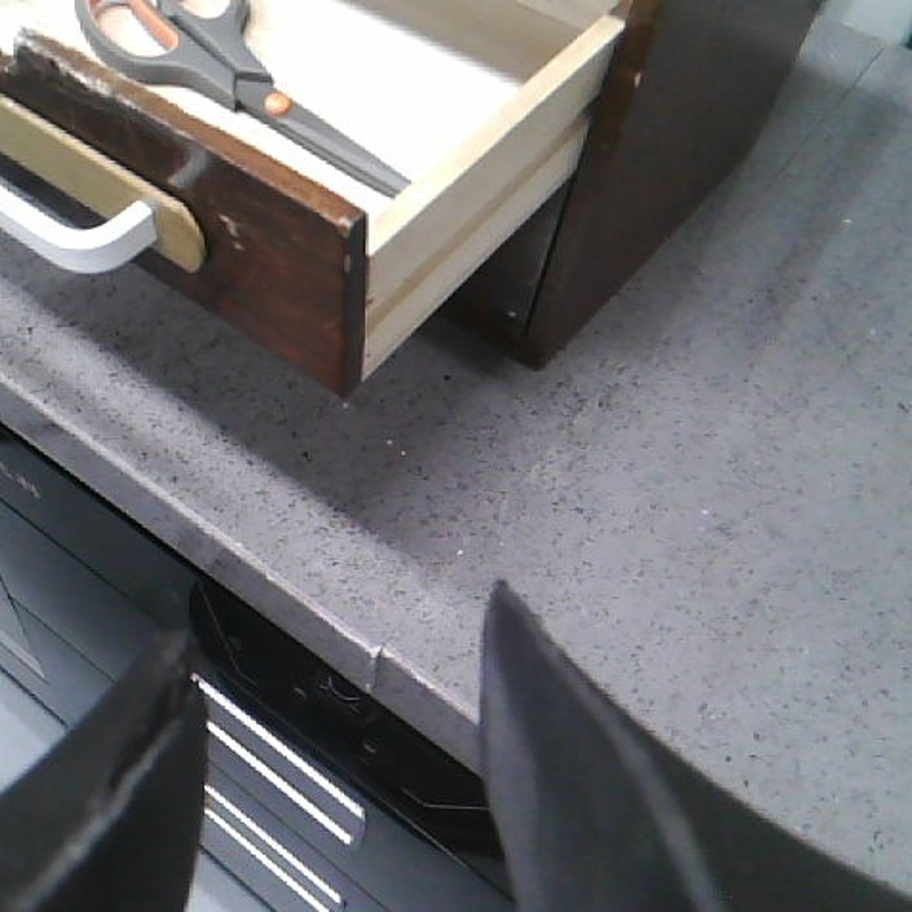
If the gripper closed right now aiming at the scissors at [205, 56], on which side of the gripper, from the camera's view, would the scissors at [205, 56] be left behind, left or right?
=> Left.
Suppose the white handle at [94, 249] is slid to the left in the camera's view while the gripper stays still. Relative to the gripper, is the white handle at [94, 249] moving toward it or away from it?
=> Away from it.
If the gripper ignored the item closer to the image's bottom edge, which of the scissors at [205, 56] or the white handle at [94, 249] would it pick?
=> The scissors.
